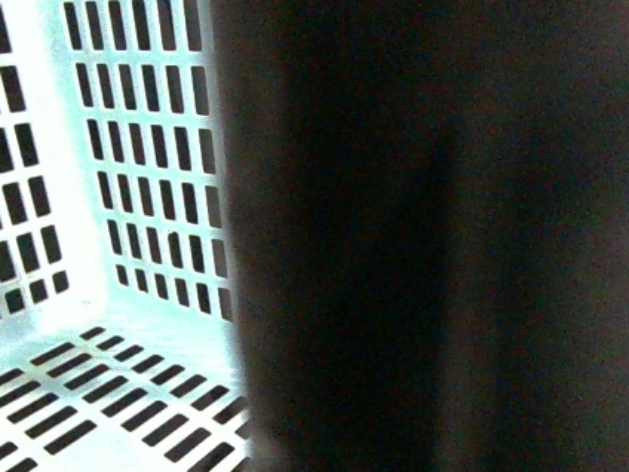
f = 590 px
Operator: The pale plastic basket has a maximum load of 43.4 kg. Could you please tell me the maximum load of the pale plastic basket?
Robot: The maximum load of the pale plastic basket is 43.4 kg.
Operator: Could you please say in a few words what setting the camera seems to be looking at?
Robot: Inside a slotted plastic basket
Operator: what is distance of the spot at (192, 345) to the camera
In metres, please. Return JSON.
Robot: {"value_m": 0.317}
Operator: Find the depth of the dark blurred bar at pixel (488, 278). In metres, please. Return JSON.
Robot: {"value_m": 0.111}
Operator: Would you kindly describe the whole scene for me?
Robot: The left side of the photo shows the inside of a pale, slightly bluish plastic basket, with rows of slots in its walls and base. A large, dark, blurred shape close to the camera covers the rest of the view. Nothing can be seen lying in the visible part of the basket.
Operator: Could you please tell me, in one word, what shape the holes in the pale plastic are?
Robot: Rectangular
